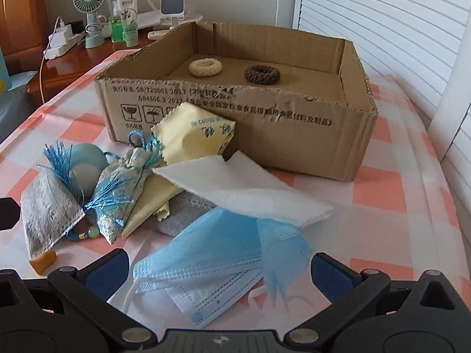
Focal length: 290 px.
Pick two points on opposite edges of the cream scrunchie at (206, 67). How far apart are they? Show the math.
Real size ≈ 4.7 cm
Edges: (188, 69), (222, 65)
Apparent size = √((222 − 188)² + (69 − 65)²) = 34 px
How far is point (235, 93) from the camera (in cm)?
21.3
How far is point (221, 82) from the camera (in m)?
0.359
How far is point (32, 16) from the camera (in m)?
0.598
